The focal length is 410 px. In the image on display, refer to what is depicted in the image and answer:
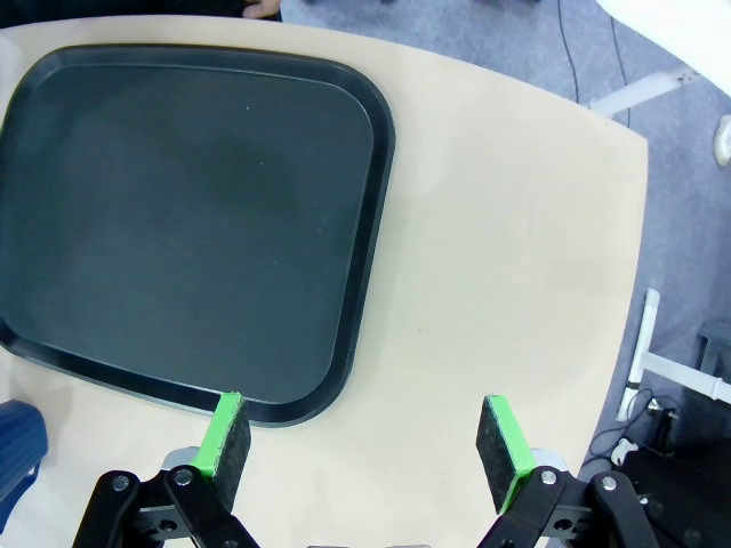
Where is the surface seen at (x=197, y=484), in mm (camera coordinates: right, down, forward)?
(-42, 50, 88)

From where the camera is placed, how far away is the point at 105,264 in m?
0.275

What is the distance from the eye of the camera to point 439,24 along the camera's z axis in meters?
1.129

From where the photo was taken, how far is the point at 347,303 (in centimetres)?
29.4

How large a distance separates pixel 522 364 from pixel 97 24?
483mm

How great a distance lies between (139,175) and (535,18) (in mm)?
1459

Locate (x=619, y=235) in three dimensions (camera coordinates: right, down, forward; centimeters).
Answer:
(22.7, -4.3, 32.0)

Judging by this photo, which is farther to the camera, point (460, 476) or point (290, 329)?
point (460, 476)

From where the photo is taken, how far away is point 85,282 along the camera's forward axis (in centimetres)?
27.4

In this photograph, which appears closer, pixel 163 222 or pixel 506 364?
pixel 163 222

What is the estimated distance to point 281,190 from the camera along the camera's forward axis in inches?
11.23

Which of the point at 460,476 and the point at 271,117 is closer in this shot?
the point at 271,117

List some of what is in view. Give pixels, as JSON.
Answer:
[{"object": "blue mug", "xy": [17, 451]}]

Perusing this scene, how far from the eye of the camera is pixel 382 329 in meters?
0.306

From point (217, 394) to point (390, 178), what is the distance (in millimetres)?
208

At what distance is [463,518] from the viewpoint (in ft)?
1.083

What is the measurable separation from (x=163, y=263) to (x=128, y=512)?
23.5cm

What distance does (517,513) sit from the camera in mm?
77
